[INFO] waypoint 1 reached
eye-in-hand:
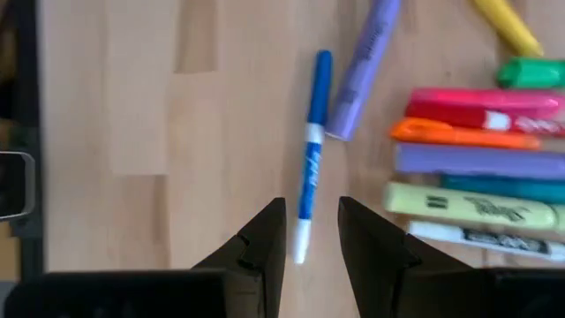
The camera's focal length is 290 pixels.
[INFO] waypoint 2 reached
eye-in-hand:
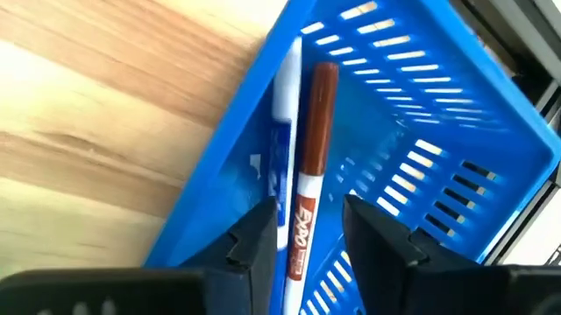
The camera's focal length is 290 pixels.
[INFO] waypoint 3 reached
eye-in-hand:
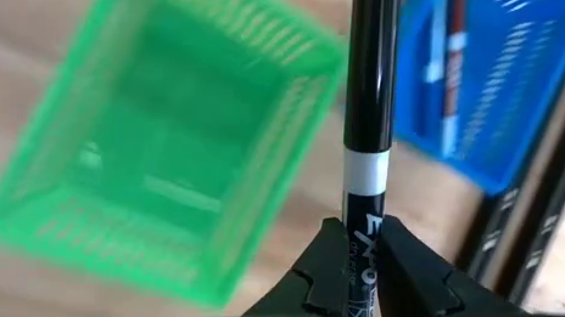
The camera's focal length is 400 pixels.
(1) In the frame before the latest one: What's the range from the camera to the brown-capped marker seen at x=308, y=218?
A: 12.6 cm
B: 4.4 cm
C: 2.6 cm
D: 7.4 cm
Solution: A: 12.6 cm
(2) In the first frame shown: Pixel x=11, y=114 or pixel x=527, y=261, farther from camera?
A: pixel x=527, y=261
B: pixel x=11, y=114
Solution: B: pixel x=11, y=114
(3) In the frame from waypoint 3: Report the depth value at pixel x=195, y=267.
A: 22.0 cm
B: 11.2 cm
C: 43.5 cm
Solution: A: 22.0 cm
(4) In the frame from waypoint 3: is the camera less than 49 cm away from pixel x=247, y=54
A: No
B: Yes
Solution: B: Yes
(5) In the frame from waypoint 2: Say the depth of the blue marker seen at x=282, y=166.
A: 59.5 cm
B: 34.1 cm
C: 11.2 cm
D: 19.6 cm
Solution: C: 11.2 cm
